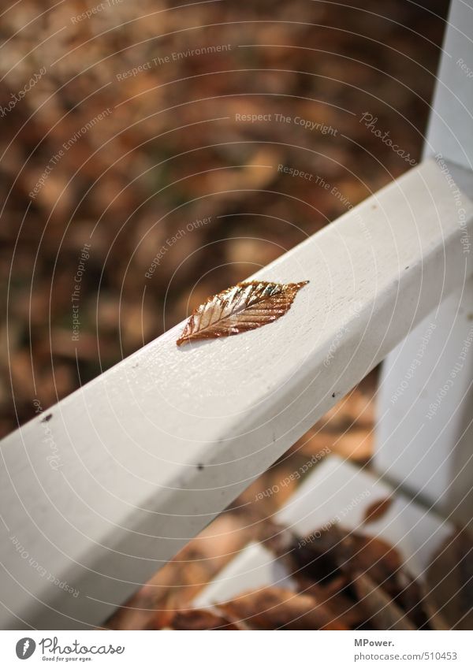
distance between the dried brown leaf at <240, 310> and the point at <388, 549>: 221 mm
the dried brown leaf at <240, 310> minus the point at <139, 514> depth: 63 mm
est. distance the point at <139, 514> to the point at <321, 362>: 99 mm
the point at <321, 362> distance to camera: 382 mm
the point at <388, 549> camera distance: 550 mm
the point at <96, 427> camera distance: 359 mm
